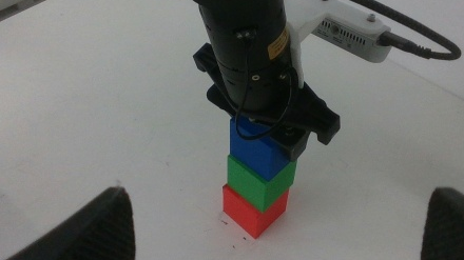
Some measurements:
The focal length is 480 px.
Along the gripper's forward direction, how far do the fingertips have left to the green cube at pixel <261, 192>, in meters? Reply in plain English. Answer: The forward offset of the green cube at pixel <261, 192> from the gripper's fingertips along the gripper's axis is 0.295 m.
